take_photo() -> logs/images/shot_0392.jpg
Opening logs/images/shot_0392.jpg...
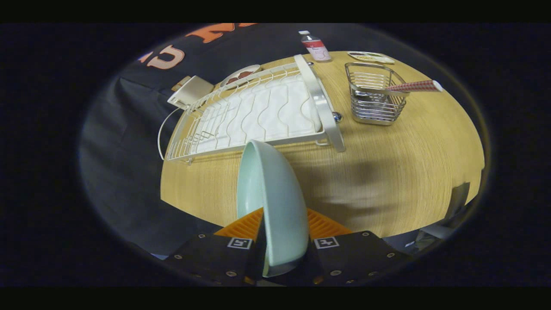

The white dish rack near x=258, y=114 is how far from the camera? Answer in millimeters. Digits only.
311
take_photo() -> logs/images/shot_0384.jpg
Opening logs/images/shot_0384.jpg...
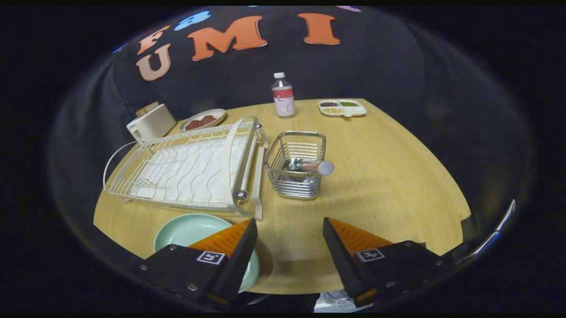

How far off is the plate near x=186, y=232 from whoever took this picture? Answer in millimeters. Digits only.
215
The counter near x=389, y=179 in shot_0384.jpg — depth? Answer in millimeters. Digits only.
273
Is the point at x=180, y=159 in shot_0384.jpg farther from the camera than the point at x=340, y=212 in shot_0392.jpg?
yes
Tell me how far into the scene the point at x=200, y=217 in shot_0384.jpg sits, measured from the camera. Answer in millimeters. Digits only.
224
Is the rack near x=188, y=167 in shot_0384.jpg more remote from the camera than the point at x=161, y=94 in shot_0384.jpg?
no
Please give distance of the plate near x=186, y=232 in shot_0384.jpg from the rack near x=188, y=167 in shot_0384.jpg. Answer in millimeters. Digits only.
220
